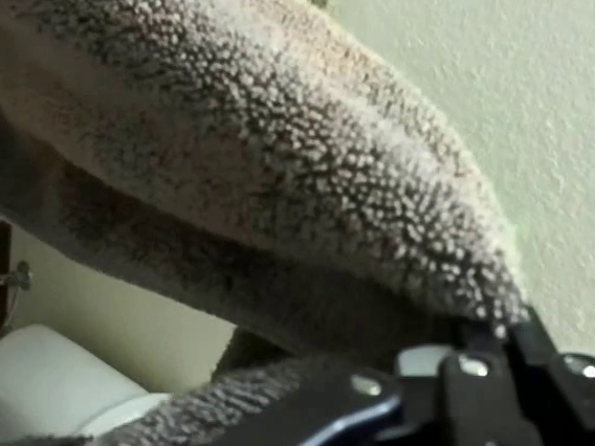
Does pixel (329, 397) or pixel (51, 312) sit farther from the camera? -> I think pixel (51, 312).
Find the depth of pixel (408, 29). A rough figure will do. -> Roughly 80 cm.
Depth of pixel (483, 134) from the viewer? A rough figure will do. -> The depth is 74 cm.
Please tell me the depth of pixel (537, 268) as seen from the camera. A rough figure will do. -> I'd estimate 71 cm.
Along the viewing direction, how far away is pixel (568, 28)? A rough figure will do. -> I'd say 66 cm.
